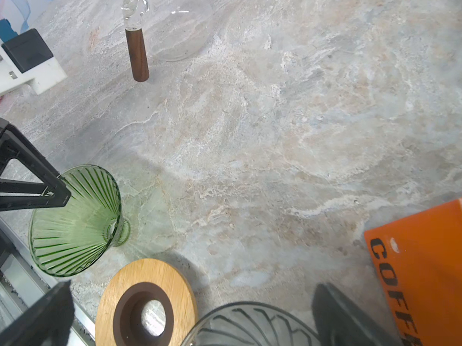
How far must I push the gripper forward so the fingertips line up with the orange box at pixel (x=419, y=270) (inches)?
1.9 inches.
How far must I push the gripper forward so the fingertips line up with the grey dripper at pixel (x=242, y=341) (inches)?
1.3 inches.
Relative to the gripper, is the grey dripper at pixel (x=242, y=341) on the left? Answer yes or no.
No.
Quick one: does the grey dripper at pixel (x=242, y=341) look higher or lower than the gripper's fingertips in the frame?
Lower.
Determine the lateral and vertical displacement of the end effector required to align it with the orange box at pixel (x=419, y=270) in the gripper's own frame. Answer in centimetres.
Right 14.4 centimetres; down 4.7 centimetres.
